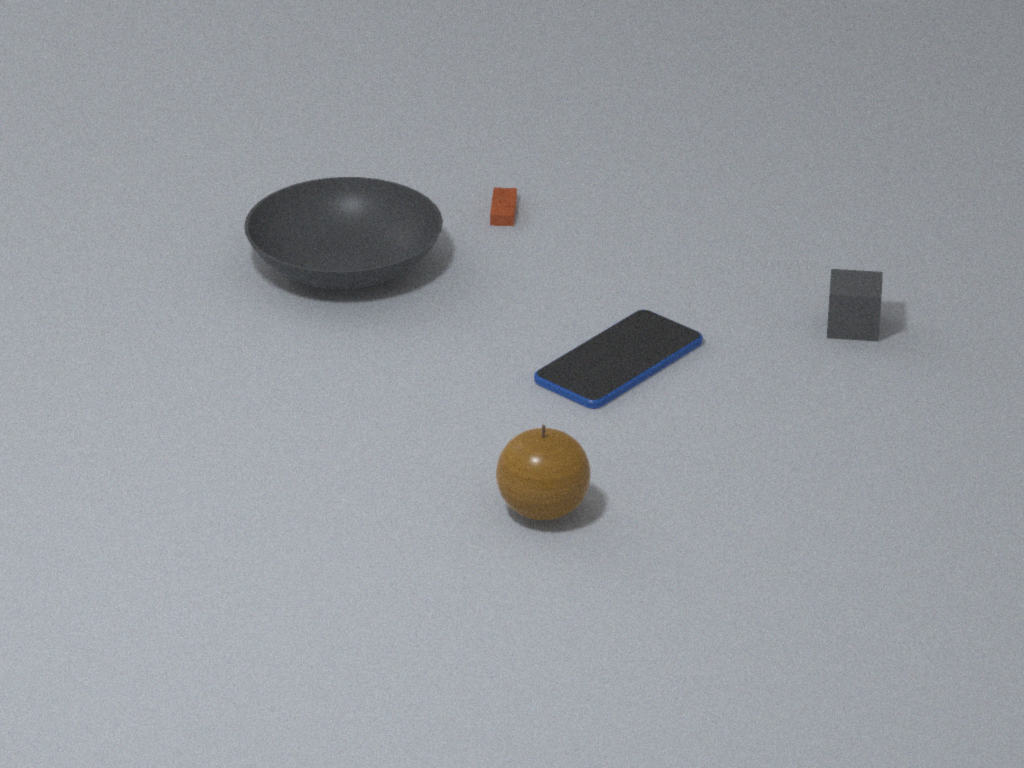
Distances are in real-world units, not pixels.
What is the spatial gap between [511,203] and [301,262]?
0.20 meters

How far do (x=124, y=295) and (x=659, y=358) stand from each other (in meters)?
0.46

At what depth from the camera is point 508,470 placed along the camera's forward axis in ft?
7.50

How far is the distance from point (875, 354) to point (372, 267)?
0.44 meters

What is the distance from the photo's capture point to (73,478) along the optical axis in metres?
2.36

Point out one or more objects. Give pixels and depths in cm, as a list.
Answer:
- block (503, 207): 271.0 cm
- phone (618, 359): 249.6 cm

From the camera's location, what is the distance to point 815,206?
2.73 m

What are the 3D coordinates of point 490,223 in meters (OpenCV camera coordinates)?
(-0.019, -0.141, 2.703)

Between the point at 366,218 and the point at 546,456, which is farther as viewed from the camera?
the point at 366,218

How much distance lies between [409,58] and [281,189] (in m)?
0.36

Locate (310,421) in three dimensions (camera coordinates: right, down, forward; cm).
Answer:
(-15.9, 3.0, 243.2)

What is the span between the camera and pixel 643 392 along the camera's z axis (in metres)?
2.47

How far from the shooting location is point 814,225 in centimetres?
270.4

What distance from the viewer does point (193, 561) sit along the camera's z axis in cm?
226.8

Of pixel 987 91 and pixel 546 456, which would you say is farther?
pixel 987 91

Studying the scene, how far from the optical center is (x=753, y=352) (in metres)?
2.52

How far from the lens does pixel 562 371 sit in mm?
2480

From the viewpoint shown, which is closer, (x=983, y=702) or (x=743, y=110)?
(x=983, y=702)
